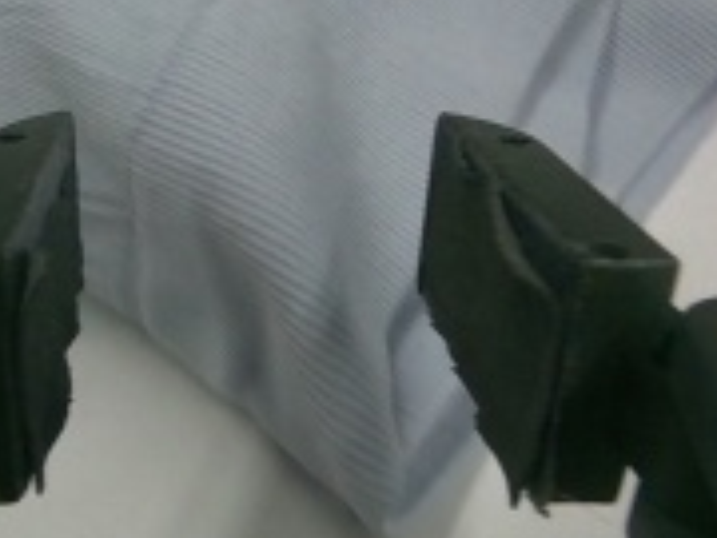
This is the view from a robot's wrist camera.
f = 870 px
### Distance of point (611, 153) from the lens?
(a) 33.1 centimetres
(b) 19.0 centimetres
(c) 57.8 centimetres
b

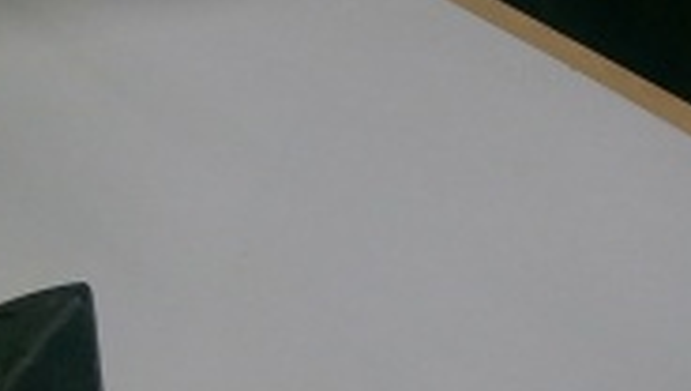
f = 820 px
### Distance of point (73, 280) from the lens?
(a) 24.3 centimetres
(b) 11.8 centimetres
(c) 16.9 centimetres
a

